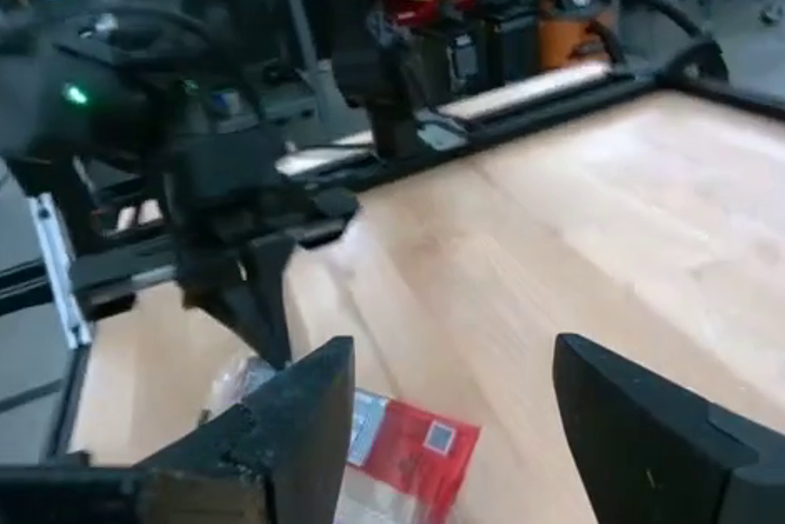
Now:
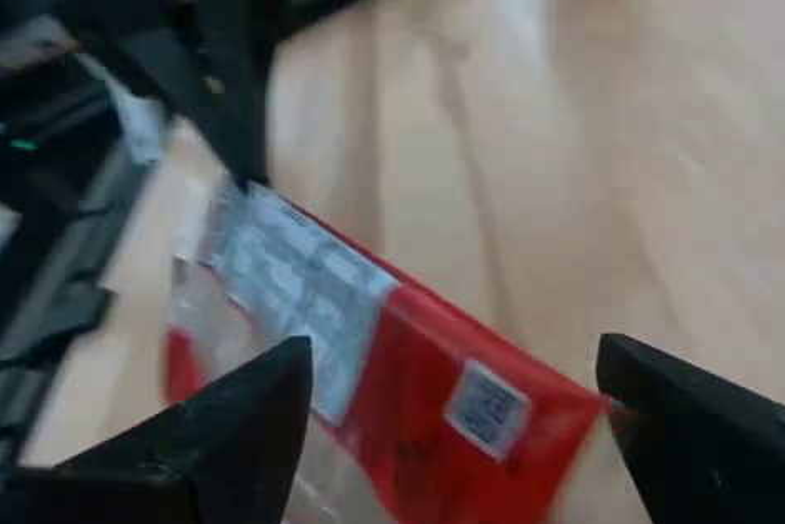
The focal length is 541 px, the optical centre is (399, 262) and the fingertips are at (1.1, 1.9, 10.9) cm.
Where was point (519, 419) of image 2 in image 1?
[452, 439]
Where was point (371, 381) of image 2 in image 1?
[380, 442]
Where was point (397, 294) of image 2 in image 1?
[393, 402]
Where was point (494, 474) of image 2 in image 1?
[445, 461]
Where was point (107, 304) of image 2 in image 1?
[88, 459]
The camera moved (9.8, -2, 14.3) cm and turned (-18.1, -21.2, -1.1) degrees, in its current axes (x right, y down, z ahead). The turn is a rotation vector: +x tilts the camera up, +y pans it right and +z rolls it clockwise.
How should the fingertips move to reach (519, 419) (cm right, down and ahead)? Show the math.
In image 1: (452, 439)
Lens distortion: small
Without the rotation = (452, 439) rotated by (18.1, 21.2, 1.1) degrees = (662, 273)
Disparity in y = 273 - 419 = -146 px
Pixels from centre = 273 - 262 = 11 px
Depth = (focal length * move down - pixels from centre * move ahead) / disparity = (541 * (-2) - 11 * 14.3) / (-146) = (-1082 - 157.3) / (-146) = -1239.3 / (-146) = 8.5 cm
Right of the camera = (x - centre x) * depth / focal length = (519 - 399) * 8.5 / 541 = 1.9 cm
Down from the camera = (y - centre y) * depth / focal length = (419 - 262) * 8.5 / 541 = 2.5 cm
From the fingertips = (right, down, depth) - fingertips = (1.9, 2.5, 8.5) - (1.1, 1.9, 10.9) = (0.8, 0.6, -2.4) cm
Would closing now pinch that exact spot? yes
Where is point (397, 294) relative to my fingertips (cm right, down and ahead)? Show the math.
In image 1: (393, 402)
Lens distortion: small
Without the rotation = (393, 402) rotated by (18.1, 21.2, 1.1) degrees = (599, 231)
Disparity in x = 599 - 397 = 202 px
Pixels from centre = 599 - 399 = 200 px
Depth = (focal length * move right - pixels from centre * move ahead) / disparity = (541 * 9.8 - 200 * 14.3) / 202 = (5301.8 - 2860) / 202 = 2441.8 / 202 = 12.1 cm
Right of the camera = (x - centre x) * depth / focal length = (397 - 399) * 12.1 / 541 = 0.0 cm
Down from the camera = (y - centre y) * depth / focal length = (294 - 262) * 12.1 / 541 = 0.7 cm
From the fingertips = (right, down, depth) - fingertips = (0.0, 0.7, 12.1) - (1.1, 1.9, 10.9) = (-1.1, -1.2, 1.2) cm
Would closing now pinch that exact spot? no
